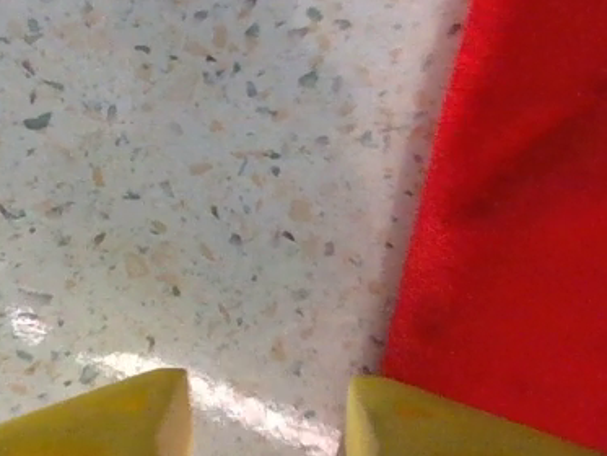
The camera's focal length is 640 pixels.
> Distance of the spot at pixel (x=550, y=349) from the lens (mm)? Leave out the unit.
124
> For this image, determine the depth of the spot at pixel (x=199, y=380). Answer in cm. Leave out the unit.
11.6
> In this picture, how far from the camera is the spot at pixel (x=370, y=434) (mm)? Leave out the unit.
78
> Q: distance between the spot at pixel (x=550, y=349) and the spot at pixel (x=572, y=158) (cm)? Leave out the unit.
3.7
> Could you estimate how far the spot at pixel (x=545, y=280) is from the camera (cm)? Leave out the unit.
11.9
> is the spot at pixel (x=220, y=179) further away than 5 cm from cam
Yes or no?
Yes
